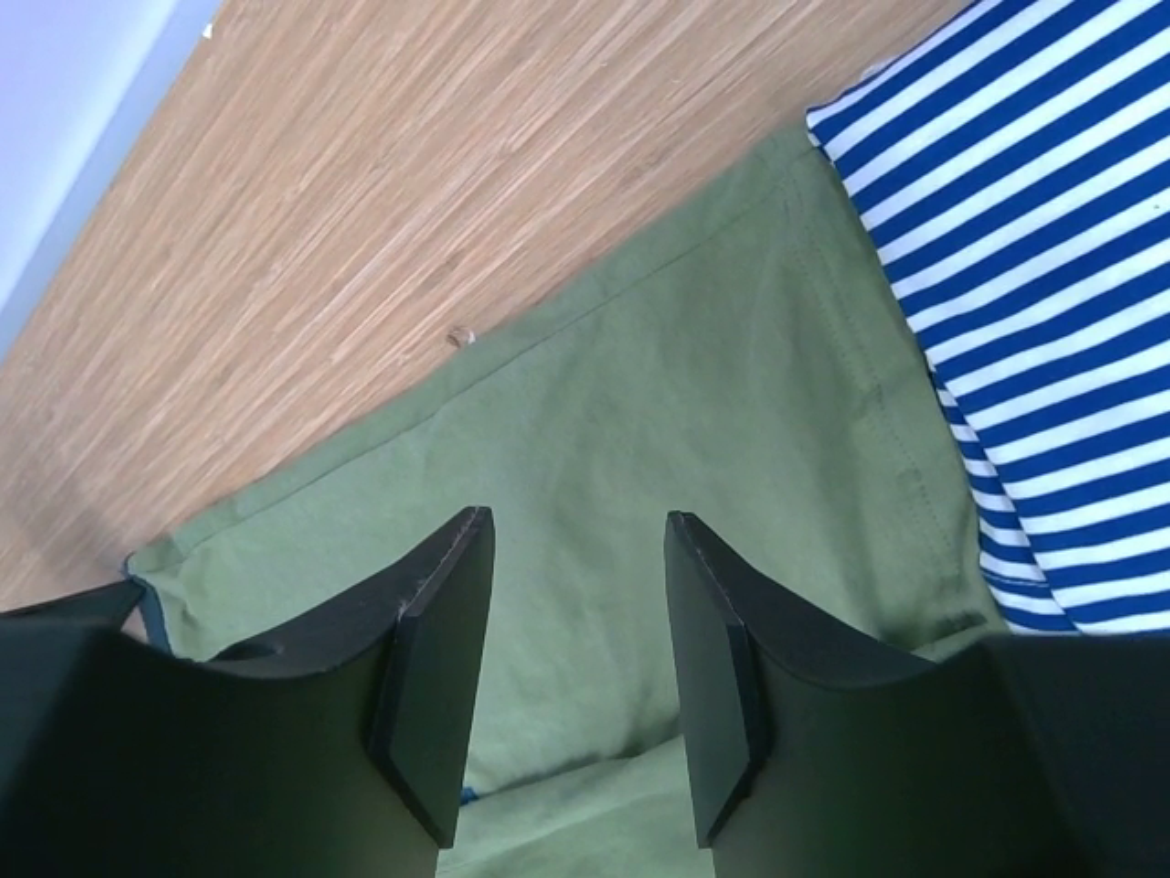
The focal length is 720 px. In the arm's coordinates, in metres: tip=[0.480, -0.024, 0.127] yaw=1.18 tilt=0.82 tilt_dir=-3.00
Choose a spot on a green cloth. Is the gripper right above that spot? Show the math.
Green cloth: pixel (724, 374)
Where the gripper would land: (732, 437)
Error right in the picture ≈ -0.003 m
Error up in the picture ≈ 0.021 m
Picture right, in the arm's axes = (cos(yaw), sin(yaw)) = (cos(1.18), sin(1.18)) = (0.381, 0.925)
Picture up, in the arm's axes = (-sin(yaw), cos(yaw)) = (-0.925, 0.381)
Move = error right × picture right + error up × picture up = -0.003 × (0.381, 0.925) + 0.021 × (-0.925, 0.381) = (-0.021, 0.005) m
Target = tip + move = (0.480, -0.024) + (-0.021, 0.005) = (0.459, -0.019) m
Distance to move = √((-0.021)² + 0.005²) = 0.022 m
Lined up (within 0.02 m)? 0.022 ≥ 0.02, so no
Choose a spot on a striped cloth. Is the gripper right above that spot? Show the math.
Striped cloth: pixel (1000, 156)
Where the gripper would land: (732, 437)
Error right in the picture ≈ 0.072 m
Error up in the picture ≈ 0.078 m
Picture right, in the arm's axes = (cos(yaw), sin(yaw)) = (cos(1.18), sin(1.18)) = (0.381, 0.925)
Picture up, in the arm's axes = (-sin(yaw), cos(yaw)) = (-0.925, 0.381)
Move = error right × picture right + error up × picture up = 0.072 × (0.381, 0.925) + 0.078 × (-0.925, 0.381) = (-0.045, 0.096) m
Target = tip + move = (0.480, -0.024) + (-0.045, 0.096) = (0.435, 0.072) m
Distance to move = √((-0.045)² + 0.096²) = 0.106 m
Lined up (within 0.02 m)? 0.106 ≥ 0.02, so no
